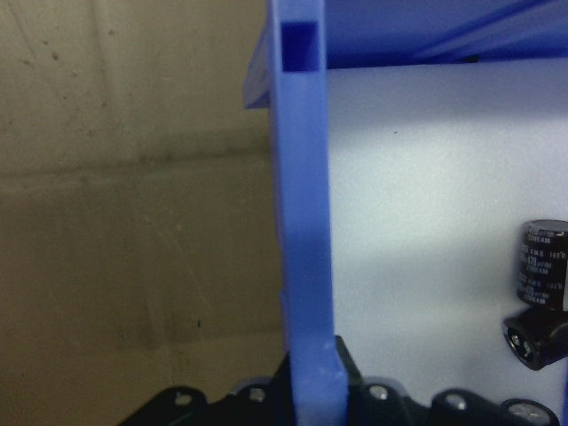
From the camera, how far is the surface at [390, 293]?
Answer: 24.6 cm
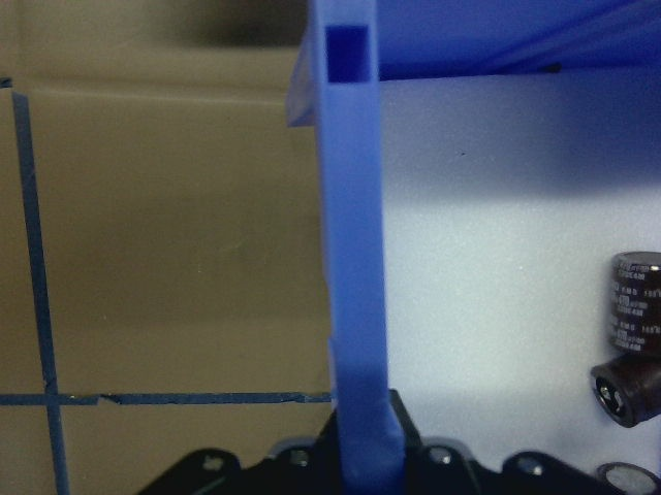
From the camera, how far is the surface at [351, 139]?
Answer: 9.6 cm
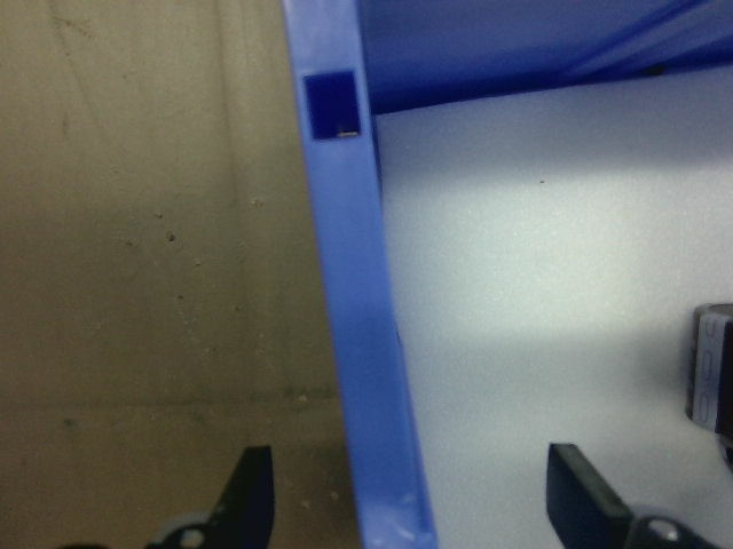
From the camera, how far is the surface at [261, 310]?
Answer: 23.2 cm
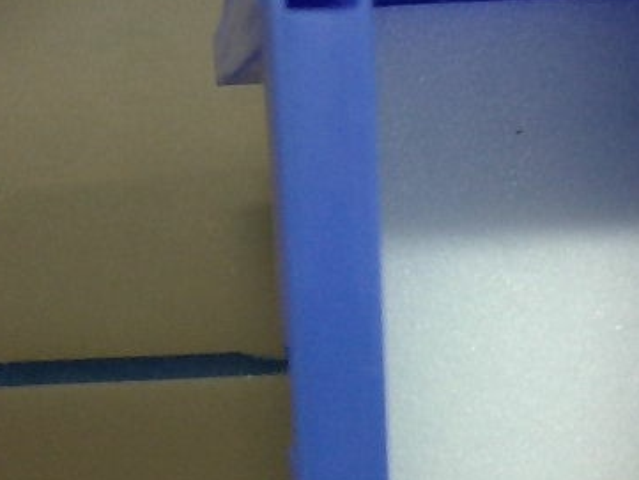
From the camera, how far is the surface at [108, 358]?
Answer: 31.6 cm
